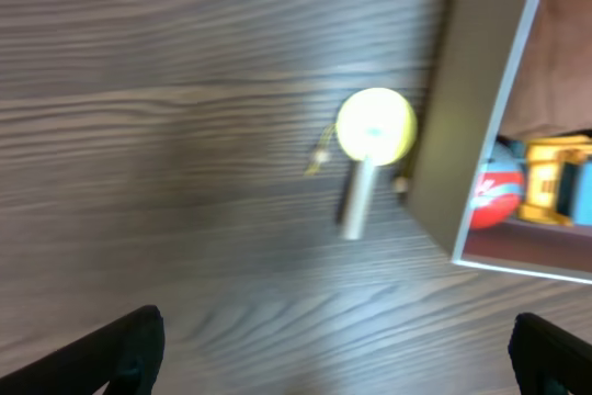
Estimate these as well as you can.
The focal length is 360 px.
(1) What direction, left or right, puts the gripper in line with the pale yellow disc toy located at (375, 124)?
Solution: right
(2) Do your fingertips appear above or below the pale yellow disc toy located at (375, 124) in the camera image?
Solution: below
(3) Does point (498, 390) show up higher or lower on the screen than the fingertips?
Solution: lower
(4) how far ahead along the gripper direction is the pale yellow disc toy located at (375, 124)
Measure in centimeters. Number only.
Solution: 15.9
